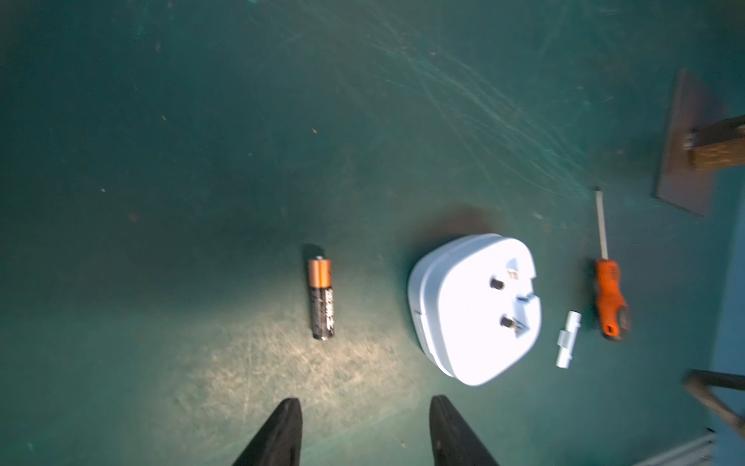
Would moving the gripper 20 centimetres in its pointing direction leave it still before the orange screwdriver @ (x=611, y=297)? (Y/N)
N.

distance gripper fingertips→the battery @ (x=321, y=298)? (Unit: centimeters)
7.7

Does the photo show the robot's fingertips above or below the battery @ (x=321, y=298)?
Below.

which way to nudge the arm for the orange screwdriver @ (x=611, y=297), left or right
right

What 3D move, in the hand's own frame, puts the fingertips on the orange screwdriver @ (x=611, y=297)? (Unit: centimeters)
24.9 to the right, 7.0 down, 15.5 forward

